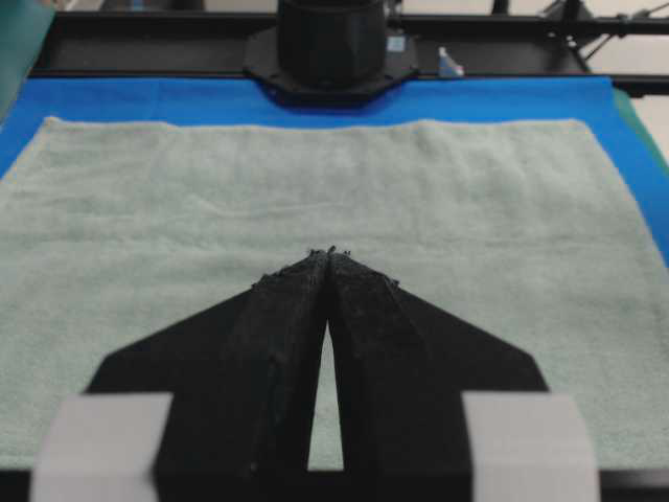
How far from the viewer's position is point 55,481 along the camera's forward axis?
3.78 inches

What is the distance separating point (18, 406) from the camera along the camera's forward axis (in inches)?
3.52

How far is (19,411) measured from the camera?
0.293ft
